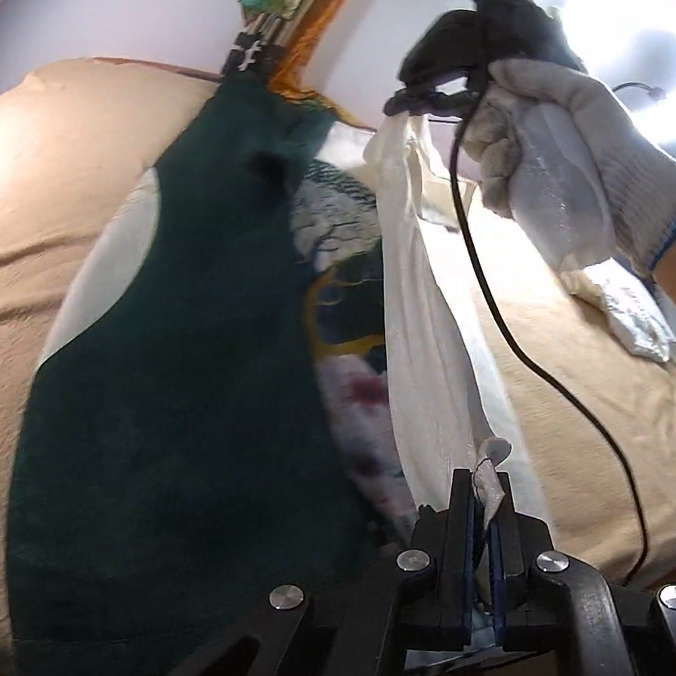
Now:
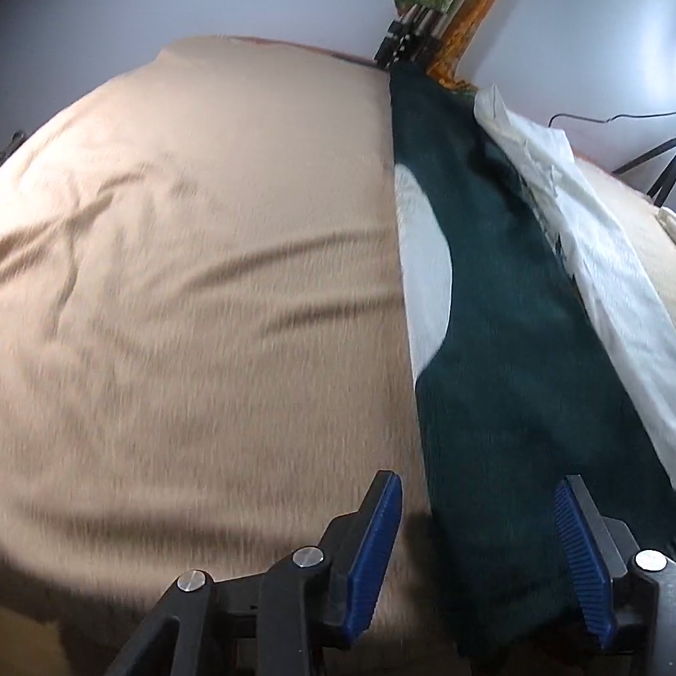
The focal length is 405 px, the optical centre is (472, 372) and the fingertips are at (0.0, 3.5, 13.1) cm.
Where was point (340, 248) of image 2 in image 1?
[56, 251]
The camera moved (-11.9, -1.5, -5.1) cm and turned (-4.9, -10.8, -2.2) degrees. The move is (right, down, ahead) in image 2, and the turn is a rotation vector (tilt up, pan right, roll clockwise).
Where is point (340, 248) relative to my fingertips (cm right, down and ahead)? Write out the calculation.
Match in image 1: (56, 251)
Lens distortion: too large to triangulate
Depth by eye ≈ 19.2 cm
Right of the camera ≈ -6.7 cm
Down from the camera ≈ -6.3 cm
Offset = (right, down, depth) − fingertips = (-6.7, -6.3, 19.2) − (0.0, 3.5, 13.1) = (-6.7, -9.8, 6.1) cm
If I closed now, would that point be between the fingertips? no
